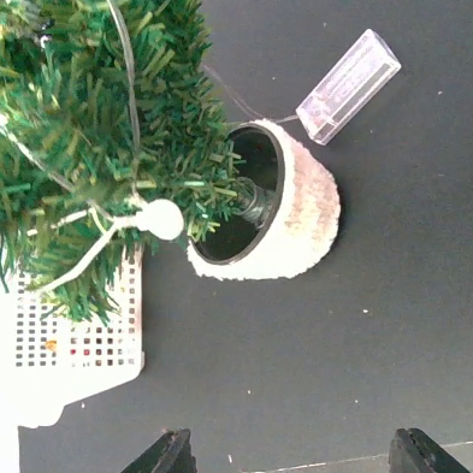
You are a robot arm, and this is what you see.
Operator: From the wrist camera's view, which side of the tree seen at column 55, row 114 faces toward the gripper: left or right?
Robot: right
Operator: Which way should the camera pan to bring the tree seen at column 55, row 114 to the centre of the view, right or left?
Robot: left
